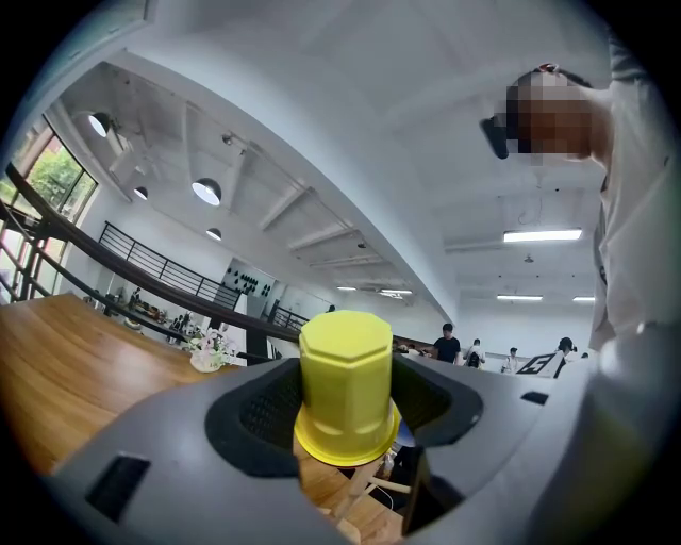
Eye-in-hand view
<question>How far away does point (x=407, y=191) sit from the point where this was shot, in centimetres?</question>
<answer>223 cm</answer>
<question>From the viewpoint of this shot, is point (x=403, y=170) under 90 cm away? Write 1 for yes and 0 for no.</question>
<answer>0</answer>
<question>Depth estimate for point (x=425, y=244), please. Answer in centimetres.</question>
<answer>264 cm</answer>
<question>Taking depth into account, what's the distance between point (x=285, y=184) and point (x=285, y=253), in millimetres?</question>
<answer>3847 mm</answer>
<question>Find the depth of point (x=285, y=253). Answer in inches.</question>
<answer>273 in</answer>
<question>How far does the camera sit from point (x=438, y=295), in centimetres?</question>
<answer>310 cm</answer>
